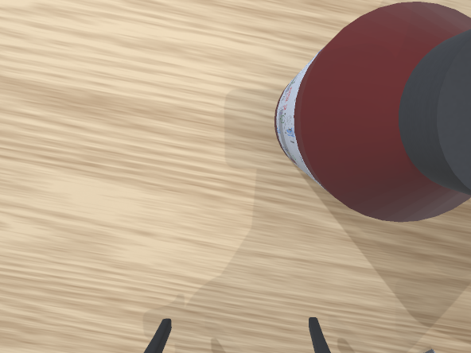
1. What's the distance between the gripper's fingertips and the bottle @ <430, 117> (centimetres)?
The gap is 14.3 cm.
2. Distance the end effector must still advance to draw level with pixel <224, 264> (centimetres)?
It's 3.1 cm.
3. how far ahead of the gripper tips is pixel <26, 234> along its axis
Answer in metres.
About 0.029 m, forward only.
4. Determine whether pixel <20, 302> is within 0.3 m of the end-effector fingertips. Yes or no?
yes
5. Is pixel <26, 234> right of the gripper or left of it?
Should be left.
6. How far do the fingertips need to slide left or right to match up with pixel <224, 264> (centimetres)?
From here, 1.0 cm left.
